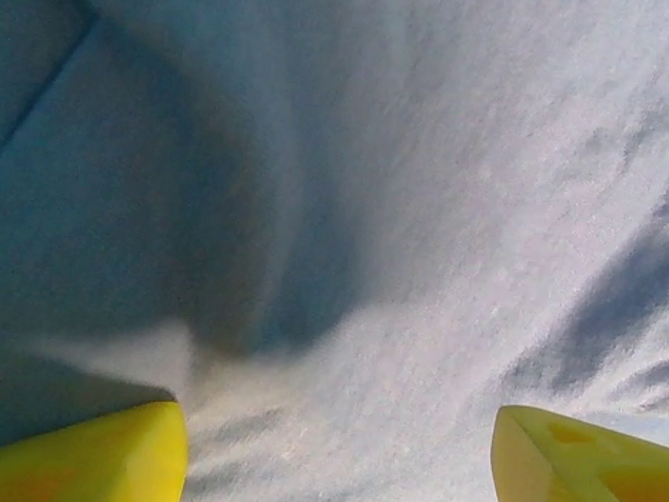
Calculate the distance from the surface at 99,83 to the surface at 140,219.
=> About 0.019m, straight-line.
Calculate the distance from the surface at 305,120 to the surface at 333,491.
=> About 0.084m, straight-line.
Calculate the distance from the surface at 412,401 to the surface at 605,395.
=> About 0.090m, straight-line.
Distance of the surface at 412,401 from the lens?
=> 0.127m or so.
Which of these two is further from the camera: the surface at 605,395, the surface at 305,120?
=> My answer is the surface at 605,395.
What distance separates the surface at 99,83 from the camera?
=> That's 0.067m.
